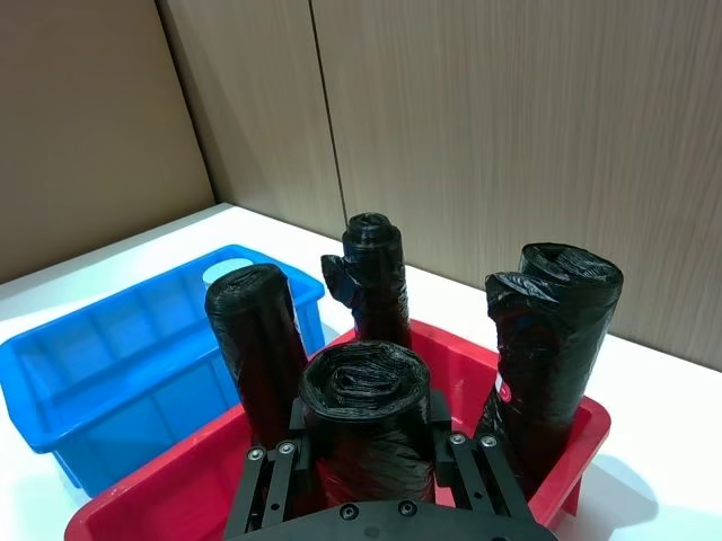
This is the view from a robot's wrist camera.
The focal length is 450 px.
Q1. How far are the surface at (247,230) and the black roll seen at (367,395) from each other?
A1. About 65.5 cm, straight-line.

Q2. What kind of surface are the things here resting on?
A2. They are resting on a smooth white surface next to wood-grain panels.

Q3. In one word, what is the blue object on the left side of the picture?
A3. Bin

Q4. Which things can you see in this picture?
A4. I can see four black plastic rolls, a red bin, a blue bin with a pale round item in it, and a dark gripper.

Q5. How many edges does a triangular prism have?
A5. Nine edges

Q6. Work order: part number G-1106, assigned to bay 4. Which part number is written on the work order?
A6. G-1106

